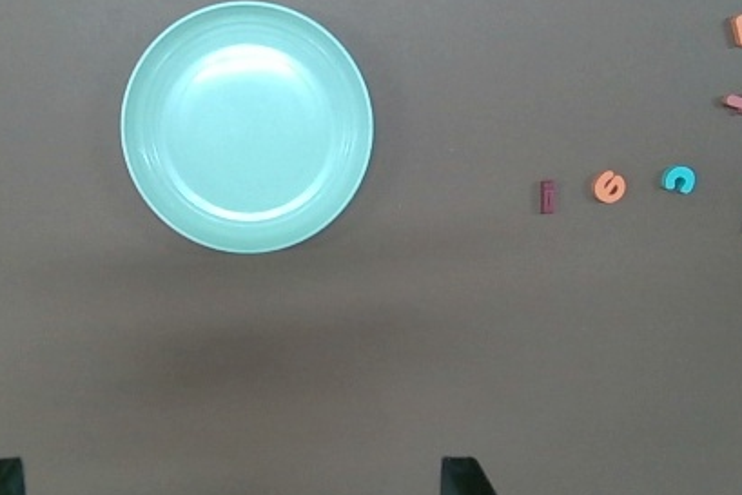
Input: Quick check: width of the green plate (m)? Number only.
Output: 0.198
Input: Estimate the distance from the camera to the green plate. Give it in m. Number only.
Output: 0.571
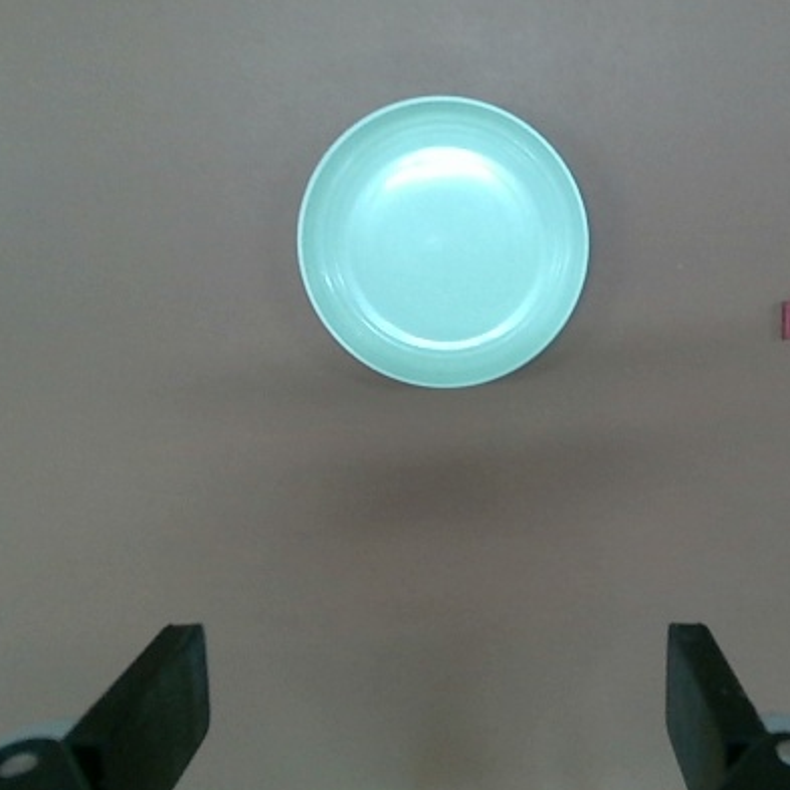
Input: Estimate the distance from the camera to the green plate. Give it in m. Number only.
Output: 0.555
